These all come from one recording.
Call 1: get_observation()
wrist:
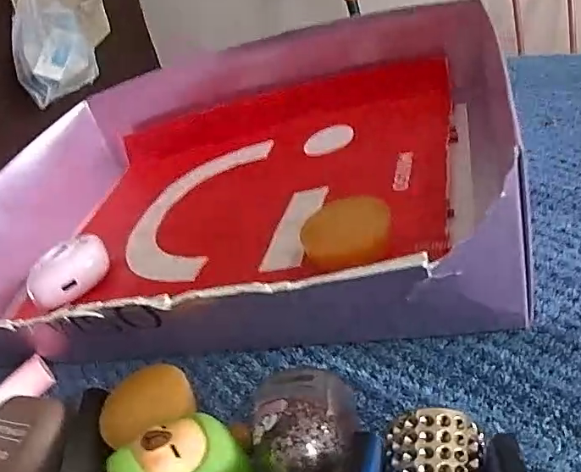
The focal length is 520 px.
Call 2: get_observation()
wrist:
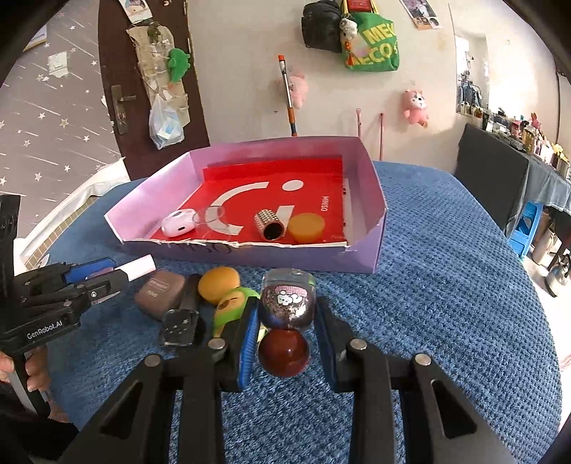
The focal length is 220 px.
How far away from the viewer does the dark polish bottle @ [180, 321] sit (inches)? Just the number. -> 5.8
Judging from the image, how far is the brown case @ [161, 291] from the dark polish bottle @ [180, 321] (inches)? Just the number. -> 1.8
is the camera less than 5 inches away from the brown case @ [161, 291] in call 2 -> no
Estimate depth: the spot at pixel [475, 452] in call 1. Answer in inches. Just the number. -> 4.1
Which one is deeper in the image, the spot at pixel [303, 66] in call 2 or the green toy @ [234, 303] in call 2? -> spot at pixel [303, 66] in call 2
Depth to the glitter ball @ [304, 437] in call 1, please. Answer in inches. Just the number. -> 4.9
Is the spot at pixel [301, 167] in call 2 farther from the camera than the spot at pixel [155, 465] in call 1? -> yes
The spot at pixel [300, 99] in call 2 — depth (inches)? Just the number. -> 41.2
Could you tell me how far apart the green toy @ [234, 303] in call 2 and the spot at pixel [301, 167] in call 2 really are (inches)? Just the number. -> 10.4
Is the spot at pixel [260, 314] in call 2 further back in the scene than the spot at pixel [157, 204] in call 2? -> no
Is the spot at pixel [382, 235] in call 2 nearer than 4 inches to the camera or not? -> no
